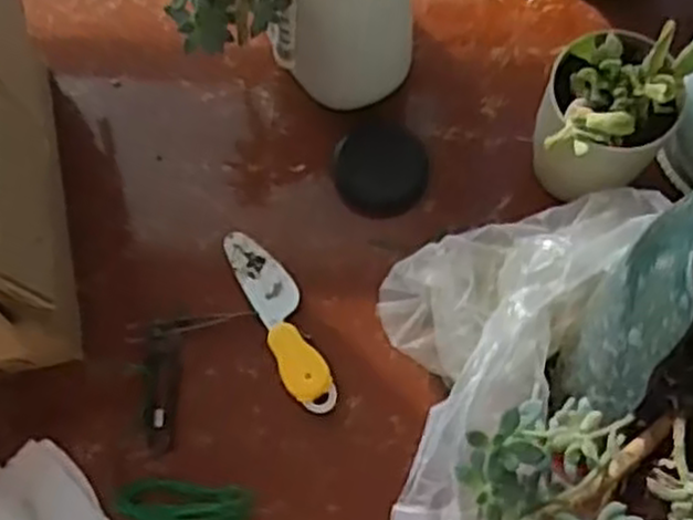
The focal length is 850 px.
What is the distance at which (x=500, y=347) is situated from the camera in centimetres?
39.3

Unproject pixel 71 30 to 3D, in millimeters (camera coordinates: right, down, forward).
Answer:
(-195, -163, 609)

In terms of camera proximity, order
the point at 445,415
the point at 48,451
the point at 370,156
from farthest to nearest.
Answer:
the point at 370,156 → the point at 48,451 → the point at 445,415

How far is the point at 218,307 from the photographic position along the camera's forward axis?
54.5 centimetres

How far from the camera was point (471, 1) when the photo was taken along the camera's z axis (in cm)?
61.8

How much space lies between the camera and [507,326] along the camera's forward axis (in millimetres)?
405

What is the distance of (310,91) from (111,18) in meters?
0.157

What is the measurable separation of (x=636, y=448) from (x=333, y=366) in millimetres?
217

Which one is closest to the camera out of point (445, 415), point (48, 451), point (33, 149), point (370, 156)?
point (445, 415)

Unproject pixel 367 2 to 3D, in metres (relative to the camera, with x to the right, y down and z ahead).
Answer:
(0.012, -0.146, 0.483)

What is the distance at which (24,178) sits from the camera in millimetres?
443

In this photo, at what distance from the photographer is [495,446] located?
35.2cm

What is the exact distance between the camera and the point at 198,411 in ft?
1.744

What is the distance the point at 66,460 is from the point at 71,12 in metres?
0.314

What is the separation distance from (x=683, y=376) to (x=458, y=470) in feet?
0.347

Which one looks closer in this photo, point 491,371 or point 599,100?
point 491,371

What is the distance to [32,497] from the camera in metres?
0.502

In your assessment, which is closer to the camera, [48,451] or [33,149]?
[33,149]

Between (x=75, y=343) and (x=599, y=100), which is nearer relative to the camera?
(x=599, y=100)

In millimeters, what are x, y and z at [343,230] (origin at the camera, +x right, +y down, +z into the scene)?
(-2, -20, 566)

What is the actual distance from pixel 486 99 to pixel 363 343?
0.196 m

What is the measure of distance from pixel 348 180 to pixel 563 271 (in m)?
0.199

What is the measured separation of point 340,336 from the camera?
539mm
